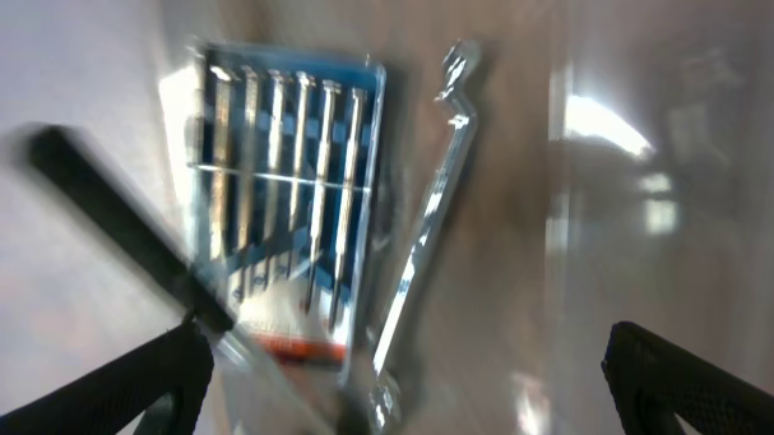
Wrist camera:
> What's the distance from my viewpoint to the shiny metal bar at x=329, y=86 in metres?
It's roughly 0.174m from the lens.
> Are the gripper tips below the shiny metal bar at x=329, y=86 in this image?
Yes.
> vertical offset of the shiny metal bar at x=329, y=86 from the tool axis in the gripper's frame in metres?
Estimate: 0.044m up.
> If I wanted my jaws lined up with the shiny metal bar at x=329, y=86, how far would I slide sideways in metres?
Best guess: 0.032m to the left.
